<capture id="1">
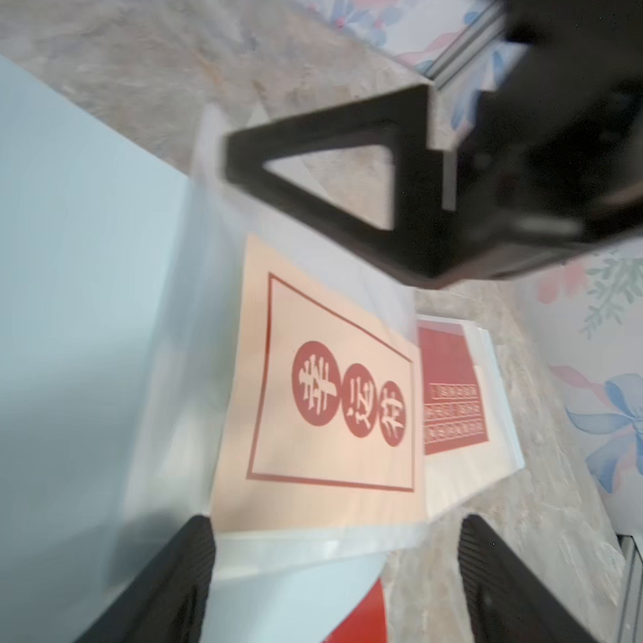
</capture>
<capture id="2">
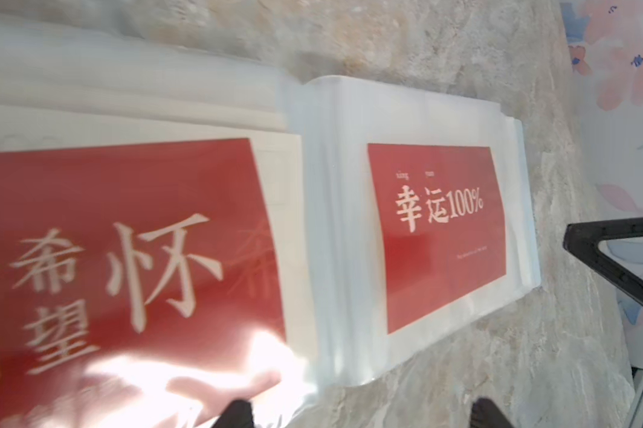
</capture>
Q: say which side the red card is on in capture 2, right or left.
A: right
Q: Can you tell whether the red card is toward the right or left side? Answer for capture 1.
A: right
